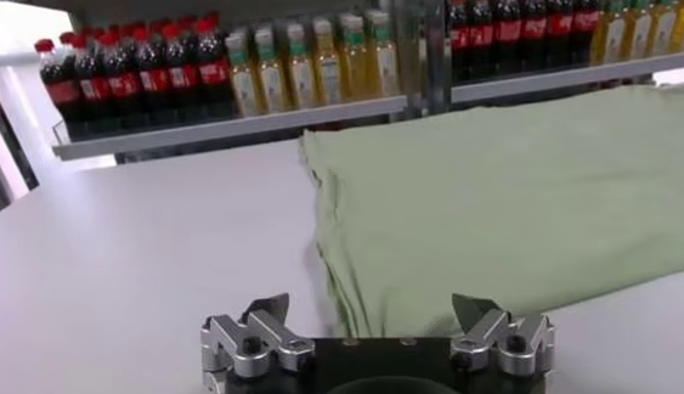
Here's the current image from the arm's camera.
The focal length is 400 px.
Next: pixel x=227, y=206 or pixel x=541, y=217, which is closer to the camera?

pixel x=541, y=217

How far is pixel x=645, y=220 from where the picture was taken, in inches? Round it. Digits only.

12

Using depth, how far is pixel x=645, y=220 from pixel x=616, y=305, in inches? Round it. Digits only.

4

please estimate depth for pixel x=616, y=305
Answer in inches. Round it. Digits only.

9

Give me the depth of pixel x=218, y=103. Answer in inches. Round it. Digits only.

40

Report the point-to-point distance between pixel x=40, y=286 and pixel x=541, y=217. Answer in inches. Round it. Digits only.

16

